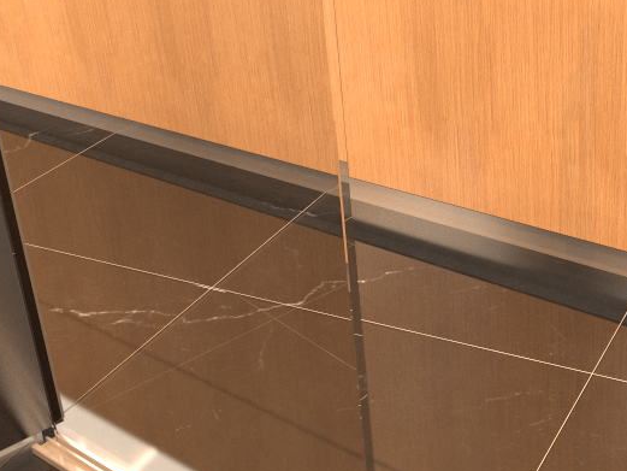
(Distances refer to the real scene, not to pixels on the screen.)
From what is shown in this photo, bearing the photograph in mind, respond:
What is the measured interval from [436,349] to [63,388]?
86cm

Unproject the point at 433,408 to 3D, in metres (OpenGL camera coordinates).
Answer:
(0.25, -0.36, -2.30)

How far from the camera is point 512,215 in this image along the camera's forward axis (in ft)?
9.12

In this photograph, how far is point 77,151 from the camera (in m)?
1.76

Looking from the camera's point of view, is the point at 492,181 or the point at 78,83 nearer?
the point at 78,83

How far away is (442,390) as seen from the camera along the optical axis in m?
2.35

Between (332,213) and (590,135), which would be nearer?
(332,213)

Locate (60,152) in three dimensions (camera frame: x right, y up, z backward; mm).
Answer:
(-430, 141, -1792)

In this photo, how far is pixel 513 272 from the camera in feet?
9.07

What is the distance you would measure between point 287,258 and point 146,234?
32 cm

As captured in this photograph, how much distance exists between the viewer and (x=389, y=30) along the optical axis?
279cm

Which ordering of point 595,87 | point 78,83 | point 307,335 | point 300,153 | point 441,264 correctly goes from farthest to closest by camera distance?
point 441,264
point 595,87
point 78,83
point 307,335
point 300,153

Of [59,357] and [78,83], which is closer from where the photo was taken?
[78,83]

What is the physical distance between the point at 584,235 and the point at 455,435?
2.34 feet

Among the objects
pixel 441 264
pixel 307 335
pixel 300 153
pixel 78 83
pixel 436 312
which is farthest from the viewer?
pixel 441 264

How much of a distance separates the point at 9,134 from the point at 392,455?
0.98 m

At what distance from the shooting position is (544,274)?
2.74 meters

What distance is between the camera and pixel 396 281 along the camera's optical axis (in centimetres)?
277

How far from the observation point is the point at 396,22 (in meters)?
2.76

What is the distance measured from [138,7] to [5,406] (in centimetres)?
103

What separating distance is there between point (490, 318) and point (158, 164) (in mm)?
1207

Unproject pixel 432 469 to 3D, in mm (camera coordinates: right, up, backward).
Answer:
(231, -455, -2128)

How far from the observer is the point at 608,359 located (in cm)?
240
